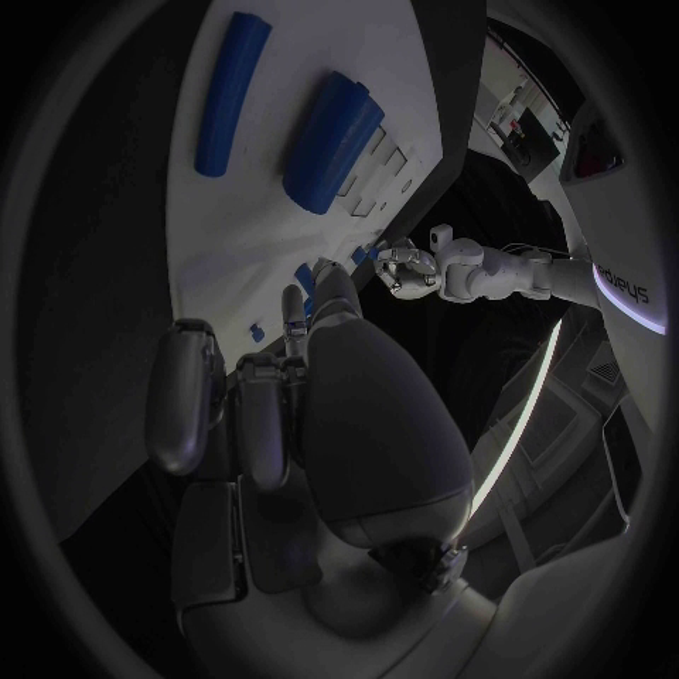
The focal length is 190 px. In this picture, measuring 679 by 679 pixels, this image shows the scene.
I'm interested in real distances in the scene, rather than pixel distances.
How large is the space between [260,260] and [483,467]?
3242 millimetres

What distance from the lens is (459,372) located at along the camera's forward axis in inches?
40.34

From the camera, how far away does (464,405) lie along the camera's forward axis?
3.453 feet

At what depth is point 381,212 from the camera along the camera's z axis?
264 mm

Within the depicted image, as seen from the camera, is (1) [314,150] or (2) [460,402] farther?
(2) [460,402]

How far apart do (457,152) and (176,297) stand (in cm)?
52.1

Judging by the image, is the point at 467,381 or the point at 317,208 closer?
the point at 317,208

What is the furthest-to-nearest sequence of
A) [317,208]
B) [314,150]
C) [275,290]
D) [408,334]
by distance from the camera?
[408,334]
[275,290]
[317,208]
[314,150]

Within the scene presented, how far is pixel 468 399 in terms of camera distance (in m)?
1.054

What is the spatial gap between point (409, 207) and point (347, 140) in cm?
37.6

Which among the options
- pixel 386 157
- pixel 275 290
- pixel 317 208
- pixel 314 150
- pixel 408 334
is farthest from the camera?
pixel 408 334

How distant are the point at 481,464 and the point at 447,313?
2.423 m

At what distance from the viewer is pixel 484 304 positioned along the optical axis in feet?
3.275

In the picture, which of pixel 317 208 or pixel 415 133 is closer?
pixel 317 208

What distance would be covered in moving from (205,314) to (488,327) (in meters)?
1.428

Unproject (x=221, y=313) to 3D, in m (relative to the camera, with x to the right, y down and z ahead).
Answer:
(-0.088, -0.014, 0.133)

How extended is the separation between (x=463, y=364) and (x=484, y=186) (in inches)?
37.71

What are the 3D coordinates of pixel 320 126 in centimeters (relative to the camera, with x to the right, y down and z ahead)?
(-0.7, -8.3, 7.2)

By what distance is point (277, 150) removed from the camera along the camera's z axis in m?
0.084

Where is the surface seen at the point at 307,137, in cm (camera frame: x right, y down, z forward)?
(-1.4, -8.1, 7.7)

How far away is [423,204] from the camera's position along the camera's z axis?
463 mm

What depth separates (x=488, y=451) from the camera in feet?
6.890

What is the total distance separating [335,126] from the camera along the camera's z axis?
71 millimetres
